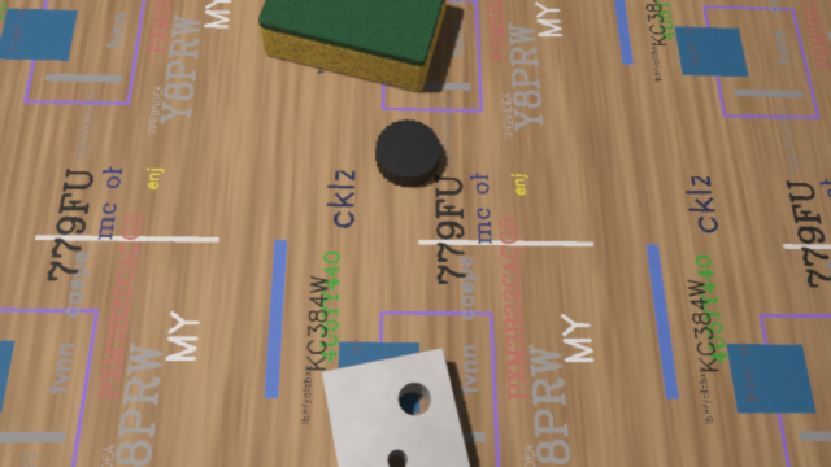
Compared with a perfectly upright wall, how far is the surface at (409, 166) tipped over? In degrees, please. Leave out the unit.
90

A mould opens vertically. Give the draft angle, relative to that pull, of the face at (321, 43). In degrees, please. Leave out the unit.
2

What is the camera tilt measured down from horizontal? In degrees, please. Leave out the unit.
67

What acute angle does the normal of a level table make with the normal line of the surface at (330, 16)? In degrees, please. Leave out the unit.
0

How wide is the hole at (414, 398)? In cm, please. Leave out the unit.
1.7

